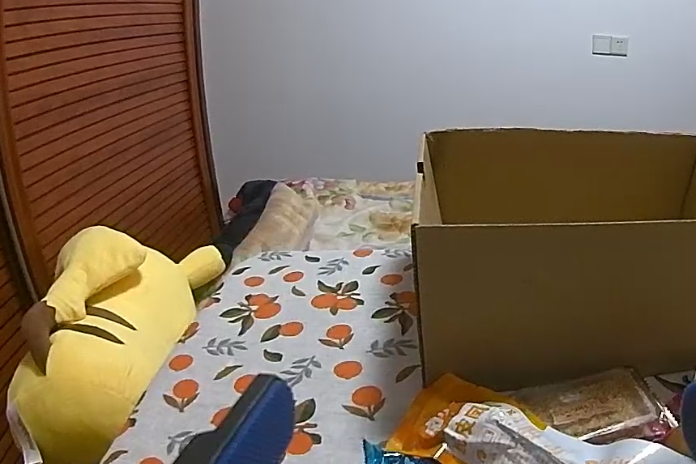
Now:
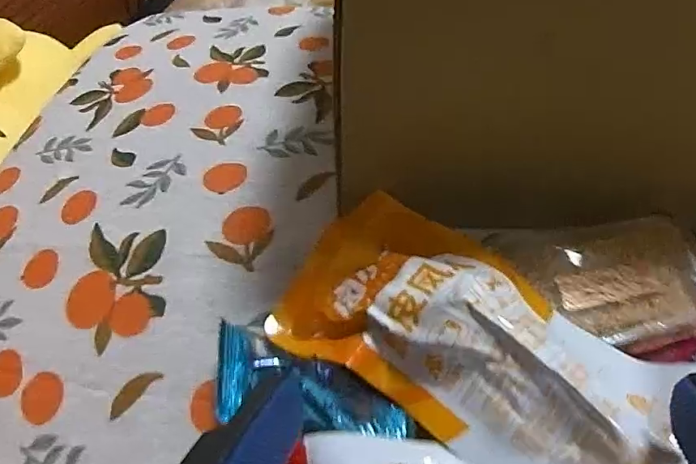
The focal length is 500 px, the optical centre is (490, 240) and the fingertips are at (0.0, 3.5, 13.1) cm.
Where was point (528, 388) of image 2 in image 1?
[529, 458]
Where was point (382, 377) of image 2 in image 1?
out of view
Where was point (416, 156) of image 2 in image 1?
[466, 352]
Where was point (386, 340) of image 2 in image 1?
[455, 445]
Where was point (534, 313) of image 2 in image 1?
[534, 426]
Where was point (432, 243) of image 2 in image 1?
[479, 397]
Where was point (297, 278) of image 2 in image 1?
[403, 421]
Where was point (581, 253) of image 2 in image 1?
[568, 395]
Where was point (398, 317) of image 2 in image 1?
[460, 432]
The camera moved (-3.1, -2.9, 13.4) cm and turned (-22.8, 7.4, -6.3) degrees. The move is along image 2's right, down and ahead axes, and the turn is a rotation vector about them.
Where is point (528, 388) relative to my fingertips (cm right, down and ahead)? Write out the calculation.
Match in image 1: (529, 458)
Lens distortion: too large to triangulate
Depth ~ 13.1 cm
Right of the camera = (x - centre x) * depth / focal length = (528 - 490) * 13.1 / 500 = 1.0 cm
Down from the camera = (y - centre y) * depth / focal length = (388 - 240) * 13.1 / 500 = 3.9 cm
From the fingertips = (right, down, depth) - fingertips = (1.0, 3.9, 13.1) - (0.0, 3.5, 13.1) = (1.0, 0.4, 0.0) cm
Would closing now pinch that exact spot? yes
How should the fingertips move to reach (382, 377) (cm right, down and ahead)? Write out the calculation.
Match in image 1: out of view, so can't triangulate
Depth ~ 14.4 cm
Right of the camera ~ -3.3 cm
Down from the camera ~ 4.1 cm
From the fingertips = (right, down, depth) - fingertips = (-3.3, 4.1, 14.4) - (0.0, 3.5, 13.1) = (-3.3, 0.6, 1.3) cm
Would closing now pinch that exact spot? maybe
